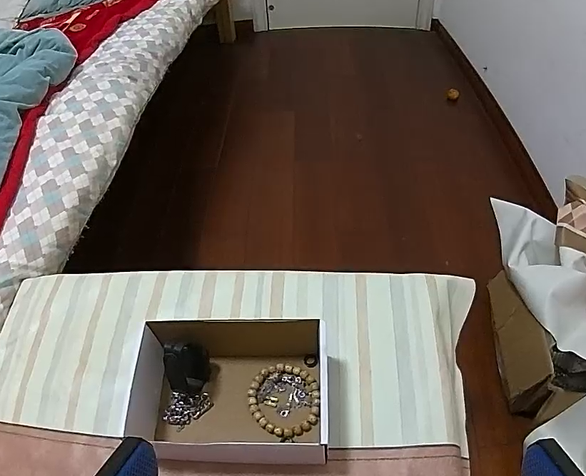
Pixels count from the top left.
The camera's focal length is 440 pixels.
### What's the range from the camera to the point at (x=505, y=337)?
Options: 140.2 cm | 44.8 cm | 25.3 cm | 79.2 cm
79.2 cm

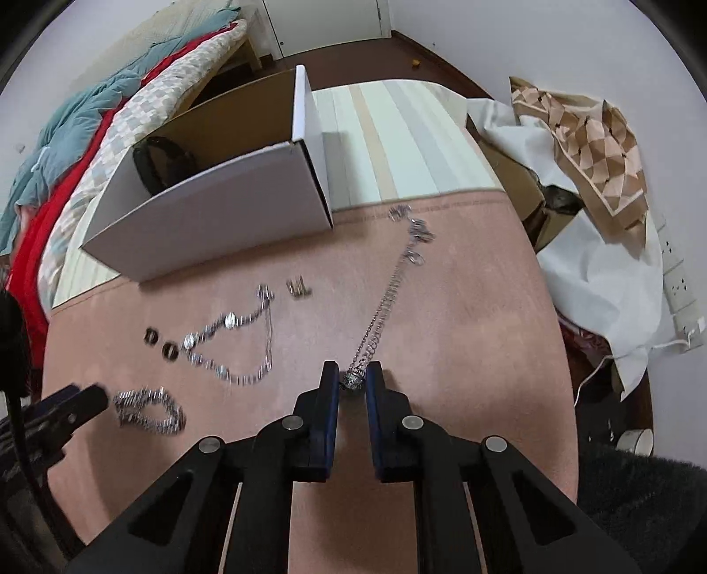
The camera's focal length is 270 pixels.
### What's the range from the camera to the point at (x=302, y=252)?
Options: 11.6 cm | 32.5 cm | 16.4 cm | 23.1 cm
16.4 cm

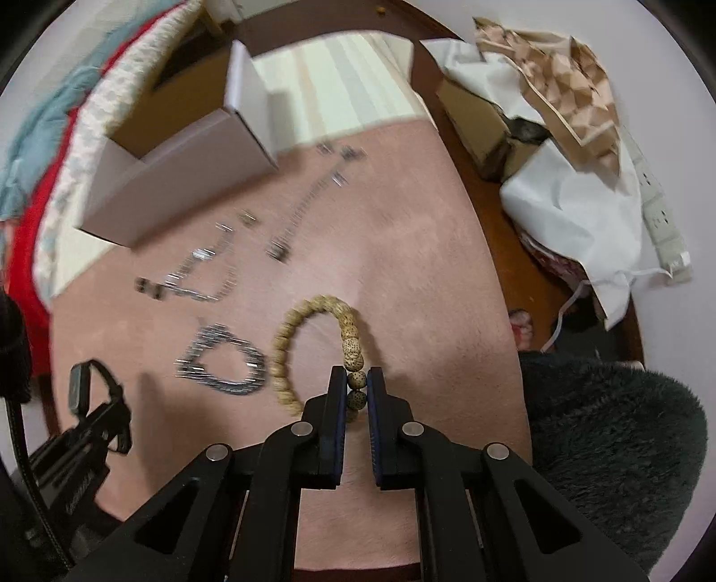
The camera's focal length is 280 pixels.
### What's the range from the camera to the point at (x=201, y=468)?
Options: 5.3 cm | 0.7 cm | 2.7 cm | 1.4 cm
5.3 cm

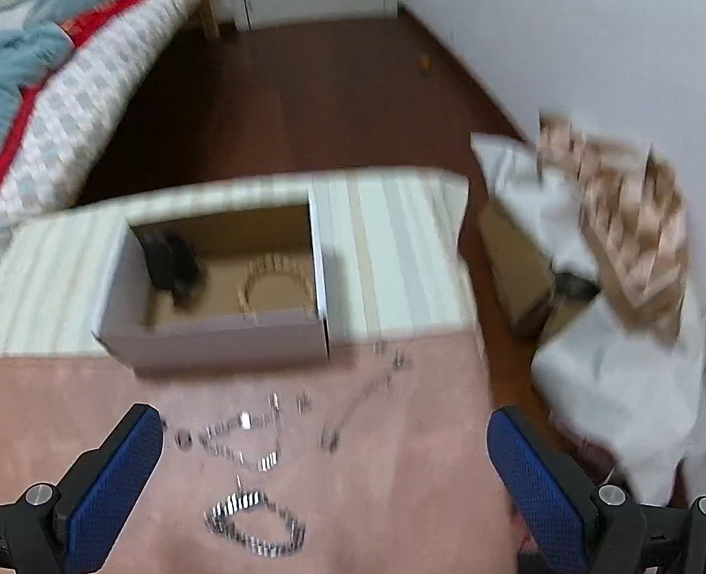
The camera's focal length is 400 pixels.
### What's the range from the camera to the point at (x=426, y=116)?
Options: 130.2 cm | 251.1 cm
130.2 cm

